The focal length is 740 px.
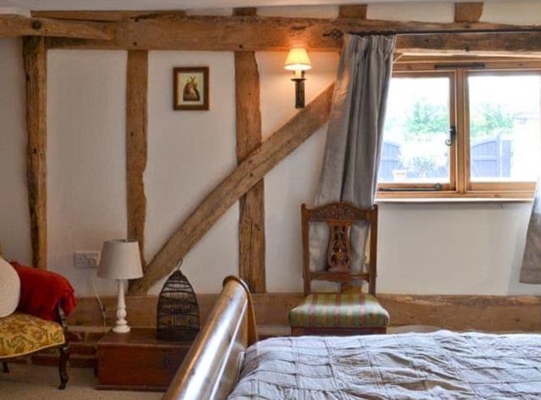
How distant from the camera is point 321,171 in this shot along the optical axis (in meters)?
4.41

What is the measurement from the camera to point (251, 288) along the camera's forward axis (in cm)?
462

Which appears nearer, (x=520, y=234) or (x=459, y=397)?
(x=459, y=397)

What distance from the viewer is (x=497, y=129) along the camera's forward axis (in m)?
4.60

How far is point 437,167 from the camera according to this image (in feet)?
15.2

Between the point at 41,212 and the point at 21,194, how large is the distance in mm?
188

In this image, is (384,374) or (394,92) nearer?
(384,374)

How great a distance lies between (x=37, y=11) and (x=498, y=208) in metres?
3.01

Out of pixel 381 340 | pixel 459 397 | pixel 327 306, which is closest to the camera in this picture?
pixel 459 397

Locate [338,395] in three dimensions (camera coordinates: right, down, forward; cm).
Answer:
(18, 52, 201)

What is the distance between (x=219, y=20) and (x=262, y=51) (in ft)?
1.03

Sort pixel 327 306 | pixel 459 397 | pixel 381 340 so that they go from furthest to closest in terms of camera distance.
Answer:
pixel 327 306 → pixel 381 340 → pixel 459 397

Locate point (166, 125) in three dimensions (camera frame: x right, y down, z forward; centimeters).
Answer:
(-64, -46, 457)

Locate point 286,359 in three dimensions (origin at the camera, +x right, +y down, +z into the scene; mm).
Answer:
(48, 482, 2277)

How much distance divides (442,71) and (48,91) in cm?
245

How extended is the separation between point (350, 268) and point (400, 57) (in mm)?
1319

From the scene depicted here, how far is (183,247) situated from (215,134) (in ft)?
2.37

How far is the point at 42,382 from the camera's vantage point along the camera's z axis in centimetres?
433

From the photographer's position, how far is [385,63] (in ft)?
14.2

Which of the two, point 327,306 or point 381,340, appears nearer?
point 381,340

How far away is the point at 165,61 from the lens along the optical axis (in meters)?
4.52

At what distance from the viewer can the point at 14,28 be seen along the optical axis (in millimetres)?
4223

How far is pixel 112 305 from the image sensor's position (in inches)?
183
